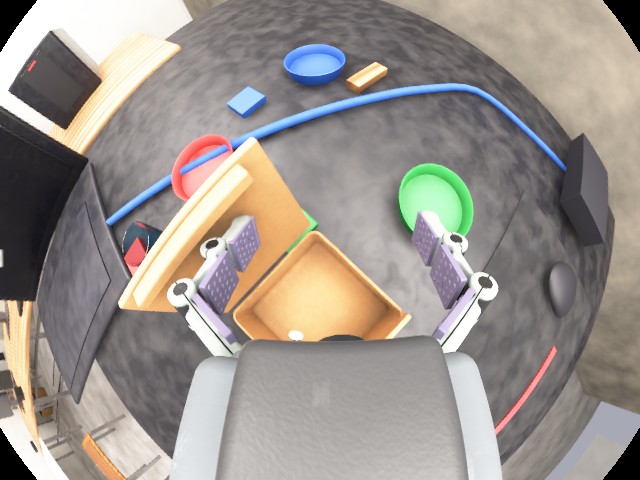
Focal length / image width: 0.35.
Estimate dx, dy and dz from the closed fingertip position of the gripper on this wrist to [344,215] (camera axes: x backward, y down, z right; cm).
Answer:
(-14.6, -2.2, 2.3)

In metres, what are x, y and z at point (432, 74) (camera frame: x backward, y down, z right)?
(-0.322, -0.333, 0.226)

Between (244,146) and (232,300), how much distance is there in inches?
6.11

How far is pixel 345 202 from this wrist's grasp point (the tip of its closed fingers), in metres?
0.156

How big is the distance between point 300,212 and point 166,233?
0.372 ft

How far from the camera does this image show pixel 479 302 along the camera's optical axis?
7.6 centimetres

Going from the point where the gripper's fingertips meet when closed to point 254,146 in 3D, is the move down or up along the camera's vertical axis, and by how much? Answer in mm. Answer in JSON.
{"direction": "up", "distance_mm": 39}

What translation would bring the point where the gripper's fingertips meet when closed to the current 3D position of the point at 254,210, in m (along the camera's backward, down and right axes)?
(-0.001, -0.010, -0.051)

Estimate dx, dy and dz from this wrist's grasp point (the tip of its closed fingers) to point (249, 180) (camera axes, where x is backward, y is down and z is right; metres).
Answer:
(0.034, -0.021, -0.043)

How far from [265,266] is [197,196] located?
0.394 ft

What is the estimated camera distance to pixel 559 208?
0.864ft

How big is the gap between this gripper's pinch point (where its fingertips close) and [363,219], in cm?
15.2

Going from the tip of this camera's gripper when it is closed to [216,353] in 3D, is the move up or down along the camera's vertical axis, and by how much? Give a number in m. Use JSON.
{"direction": "down", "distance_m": 0.050}

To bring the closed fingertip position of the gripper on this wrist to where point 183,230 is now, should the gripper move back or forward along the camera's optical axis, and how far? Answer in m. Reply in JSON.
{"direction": "back", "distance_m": 0.041}

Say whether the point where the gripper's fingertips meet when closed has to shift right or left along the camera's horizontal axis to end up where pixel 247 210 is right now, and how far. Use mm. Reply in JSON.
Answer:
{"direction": "left", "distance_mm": 54}

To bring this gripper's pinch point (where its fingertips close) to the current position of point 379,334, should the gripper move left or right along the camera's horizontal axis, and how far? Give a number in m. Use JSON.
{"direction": "right", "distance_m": 0.054}

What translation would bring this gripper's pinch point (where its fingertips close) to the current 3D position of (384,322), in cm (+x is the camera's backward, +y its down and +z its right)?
(-9.3, 10.2, 6.4)

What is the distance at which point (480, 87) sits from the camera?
12.38 inches

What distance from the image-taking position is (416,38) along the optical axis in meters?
0.346

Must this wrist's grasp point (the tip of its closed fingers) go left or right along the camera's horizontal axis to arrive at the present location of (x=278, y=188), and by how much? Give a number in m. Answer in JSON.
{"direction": "left", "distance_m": 0.036}
